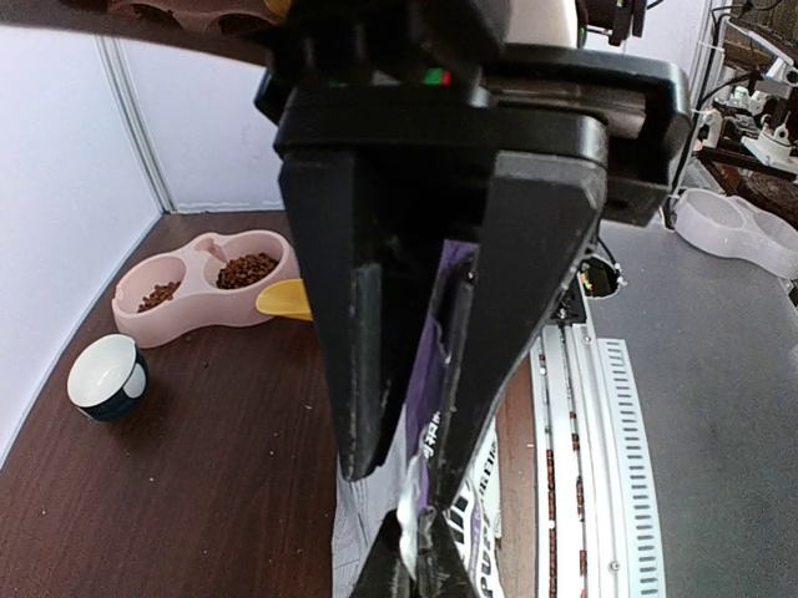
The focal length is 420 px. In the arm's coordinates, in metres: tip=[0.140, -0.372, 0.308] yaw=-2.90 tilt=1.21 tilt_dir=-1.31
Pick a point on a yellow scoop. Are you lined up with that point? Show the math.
Yellow scoop: at (283, 299)
Going straight down, the gripper lands: below the image
Offset right in the image ≈ -0.177 m
Offset up in the image ≈ 0.336 m
Image right, in the arm's axes = (cos(yaw), sin(yaw)) = (cos(-2.90), sin(-2.90)) = (-0.971, -0.239)
Image up, in the arm's axes = (-sin(yaw), cos(yaw)) = (0.239, -0.971)
Move = offset right × image right + offset up × image up = -0.177 × (-0.971, -0.239) + 0.336 × (0.239, -0.971) = (0.252, -0.284) m
Target = tip + move = (0.140, -0.372) + (0.252, -0.284) = (0.392, -0.656) m
Distance to move = √(0.252² + (-0.284)²) = 0.380 m
Lined up (within 0.02 m)? 0.380 ≥ 0.02, so no
